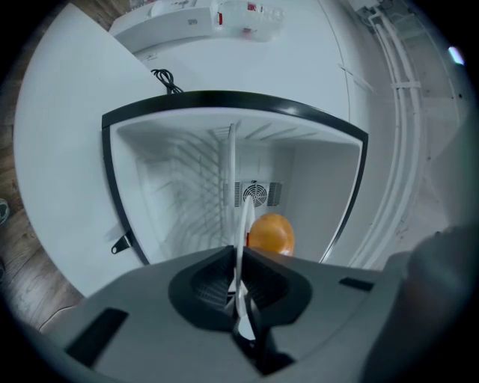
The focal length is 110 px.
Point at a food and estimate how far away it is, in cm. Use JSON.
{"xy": [269, 234], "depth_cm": 11.7}
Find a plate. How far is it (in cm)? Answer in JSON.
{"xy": [240, 258], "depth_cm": 8.1}
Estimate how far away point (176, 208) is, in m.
0.317
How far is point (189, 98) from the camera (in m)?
0.098
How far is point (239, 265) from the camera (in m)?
0.080
